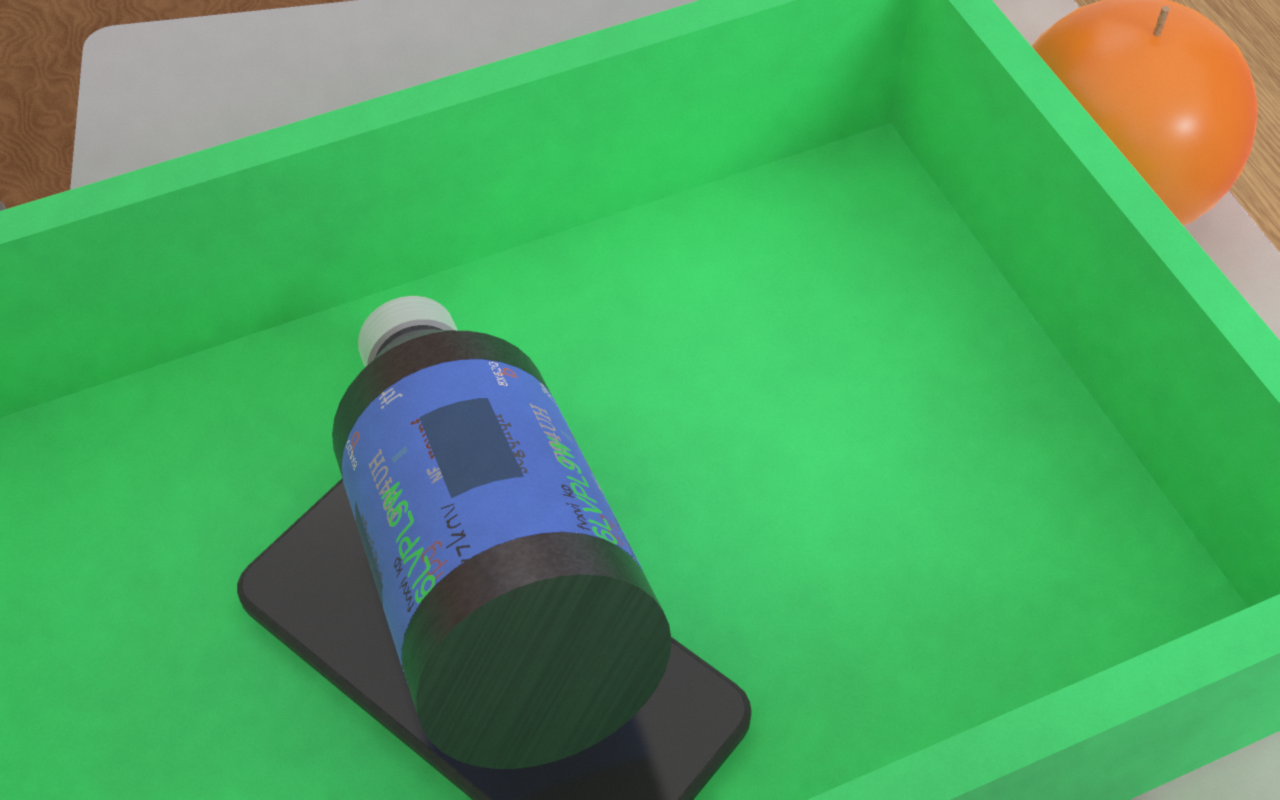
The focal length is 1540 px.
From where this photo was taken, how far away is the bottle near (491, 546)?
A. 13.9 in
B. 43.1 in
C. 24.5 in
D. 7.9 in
A
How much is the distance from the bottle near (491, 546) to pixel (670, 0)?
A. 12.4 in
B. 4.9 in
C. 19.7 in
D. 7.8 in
A
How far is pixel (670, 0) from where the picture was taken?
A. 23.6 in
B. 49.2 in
A
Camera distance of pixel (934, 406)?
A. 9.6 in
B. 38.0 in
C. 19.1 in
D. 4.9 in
C
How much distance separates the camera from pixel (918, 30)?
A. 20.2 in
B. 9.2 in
A
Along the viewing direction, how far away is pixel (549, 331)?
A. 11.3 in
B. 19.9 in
B
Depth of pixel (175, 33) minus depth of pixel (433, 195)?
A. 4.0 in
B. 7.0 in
A
